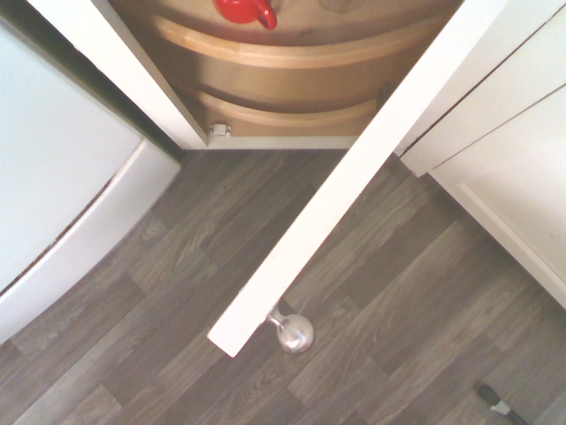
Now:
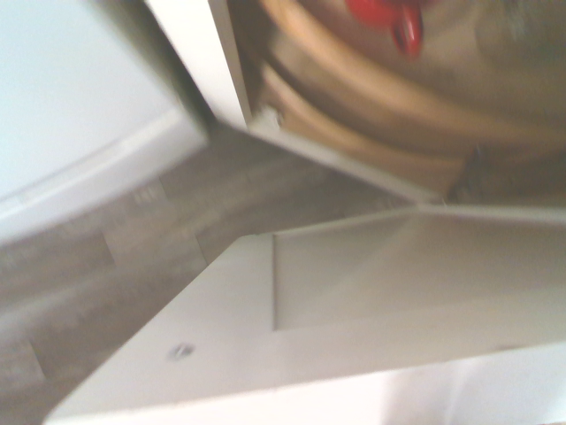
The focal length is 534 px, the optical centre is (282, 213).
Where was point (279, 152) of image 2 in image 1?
[242, 158]
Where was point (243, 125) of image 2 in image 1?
[203, 145]
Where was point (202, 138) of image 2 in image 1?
[175, 168]
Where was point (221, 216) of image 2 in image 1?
[215, 224]
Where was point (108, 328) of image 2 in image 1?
[158, 347]
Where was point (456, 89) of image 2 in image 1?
[318, 41]
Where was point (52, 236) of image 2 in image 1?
[89, 290]
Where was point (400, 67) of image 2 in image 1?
[274, 41]
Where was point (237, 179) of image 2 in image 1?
[216, 191]
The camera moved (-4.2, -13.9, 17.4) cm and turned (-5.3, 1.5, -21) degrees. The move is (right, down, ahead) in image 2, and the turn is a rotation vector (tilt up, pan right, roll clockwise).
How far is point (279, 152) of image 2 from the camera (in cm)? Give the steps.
In image 1: (242, 158)
Lens distortion: small
Without the rotation = (242, 158) rotated by (5.3, -1.5, 21) degrees = (259, 95)
Parallax in y = 95 - 152 = -57 px
Pixels from centre = 95 - 213 = -118 px
Depth = (focal length · move down - pixels from centre · move ahead) / parallax = (534 · (-13.9) - (-118) · 17.4) / (-57) = (-7422.6 - (-2053.2)) / (-57) = -5369.4 / (-57) = 94.2 cm
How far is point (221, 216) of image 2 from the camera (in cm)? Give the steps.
In image 1: (215, 224)
Lens distortion: small
Without the rotation = (215, 224) rotated by (5.3, -1.5, 21) degrees = (210, 148)
Parallax in y = 148 - 216 = -68 px
Pixels from centre = 148 - 213 = -65 px
Depth = (focal length · move down - pixels from centre · move ahead) / parallax = (534 · (-13.9) - (-65) · 17.4) / (-68) = (-7422.6 - (-1131)) / (-68) = -6291.6 / (-68) = 92.5 cm
